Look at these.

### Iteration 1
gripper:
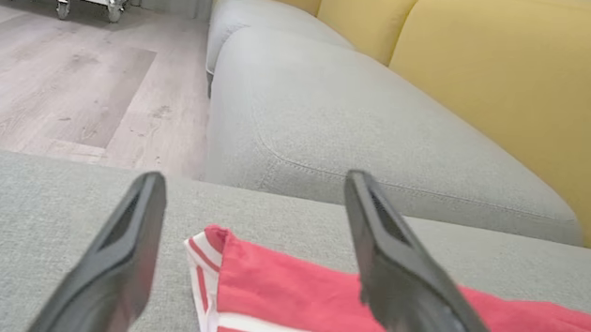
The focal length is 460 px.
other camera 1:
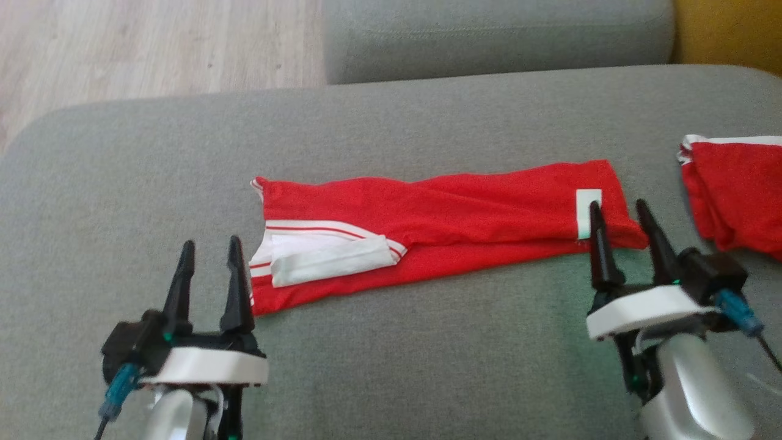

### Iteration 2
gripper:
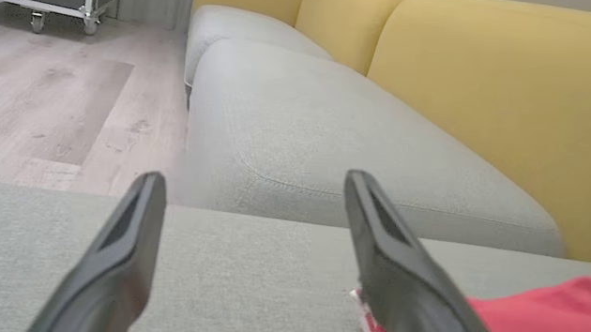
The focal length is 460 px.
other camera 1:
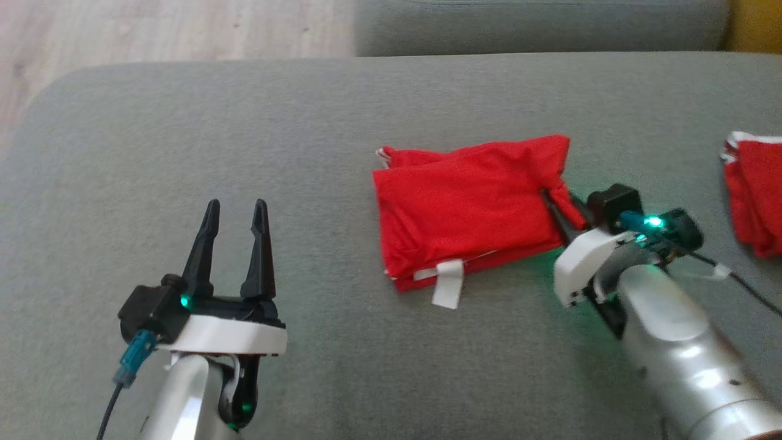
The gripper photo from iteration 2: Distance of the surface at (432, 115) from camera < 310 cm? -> Yes
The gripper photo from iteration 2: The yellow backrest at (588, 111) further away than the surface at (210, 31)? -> No
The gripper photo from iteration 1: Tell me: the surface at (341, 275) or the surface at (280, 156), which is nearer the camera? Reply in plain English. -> The surface at (341, 275) is closer to the camera.
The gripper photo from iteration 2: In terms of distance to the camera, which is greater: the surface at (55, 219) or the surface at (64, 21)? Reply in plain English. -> That would be the surface at (64, 21).
